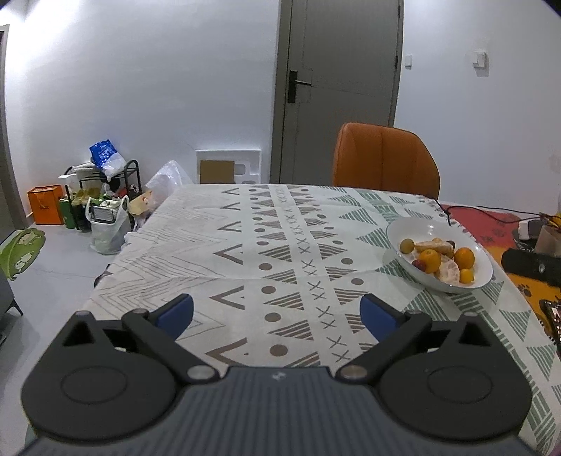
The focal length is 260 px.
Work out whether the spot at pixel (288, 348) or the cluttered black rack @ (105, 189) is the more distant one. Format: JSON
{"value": "cluttered black rack @ (105, 189)"}

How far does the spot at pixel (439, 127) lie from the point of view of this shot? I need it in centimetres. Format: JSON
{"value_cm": 117.7}

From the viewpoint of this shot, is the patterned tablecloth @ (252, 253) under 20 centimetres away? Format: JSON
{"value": false}

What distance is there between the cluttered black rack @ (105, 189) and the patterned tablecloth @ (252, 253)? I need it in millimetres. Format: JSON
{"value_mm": 1741}

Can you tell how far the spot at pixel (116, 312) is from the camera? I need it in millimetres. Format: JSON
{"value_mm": 262}

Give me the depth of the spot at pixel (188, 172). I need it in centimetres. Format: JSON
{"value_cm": 177.1}

